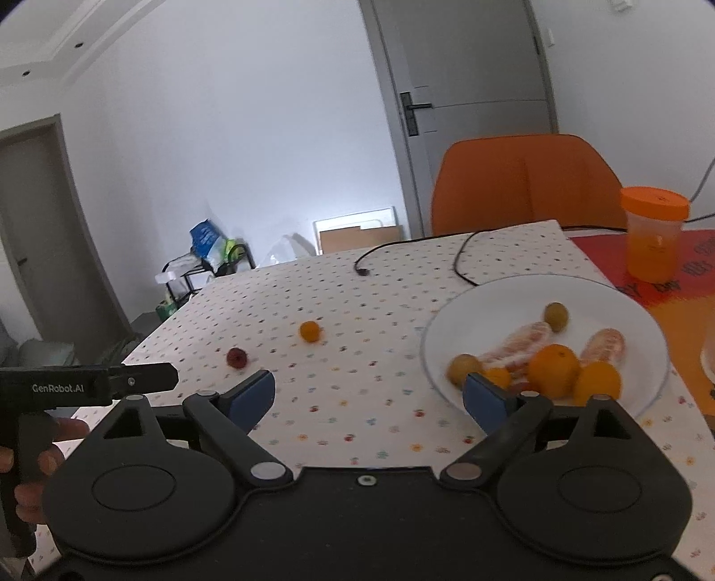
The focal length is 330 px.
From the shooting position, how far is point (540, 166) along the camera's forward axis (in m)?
0.667

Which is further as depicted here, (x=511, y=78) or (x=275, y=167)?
(x=275, y=167)

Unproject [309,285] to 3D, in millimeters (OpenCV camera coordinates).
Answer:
(-90, -16, 517)

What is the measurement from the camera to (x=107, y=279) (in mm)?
2194

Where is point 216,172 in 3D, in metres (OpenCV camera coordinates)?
(-0.921, -0.749, 1.794)

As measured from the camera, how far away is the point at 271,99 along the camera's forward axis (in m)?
1.553

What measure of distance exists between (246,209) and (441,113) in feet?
4.070

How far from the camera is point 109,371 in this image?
0.524 feet

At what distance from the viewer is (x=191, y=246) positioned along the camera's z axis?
6.781ft

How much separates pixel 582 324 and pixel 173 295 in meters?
2.327

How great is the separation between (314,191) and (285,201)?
0.191 m

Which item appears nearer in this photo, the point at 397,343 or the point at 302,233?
the point at 397,343

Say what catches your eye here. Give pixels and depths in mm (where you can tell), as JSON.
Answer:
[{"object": "orange-lidded jar", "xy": [653, 232]}, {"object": "white plate", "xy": [487, 297], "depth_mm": 315}, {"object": "red fruit", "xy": [236, 357], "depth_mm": 347}]

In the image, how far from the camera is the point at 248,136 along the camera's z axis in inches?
65.75

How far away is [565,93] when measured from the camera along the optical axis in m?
1.144

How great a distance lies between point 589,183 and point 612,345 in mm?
582

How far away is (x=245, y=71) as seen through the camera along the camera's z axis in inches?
58.24

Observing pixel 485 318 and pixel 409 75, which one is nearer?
pixel 485 318
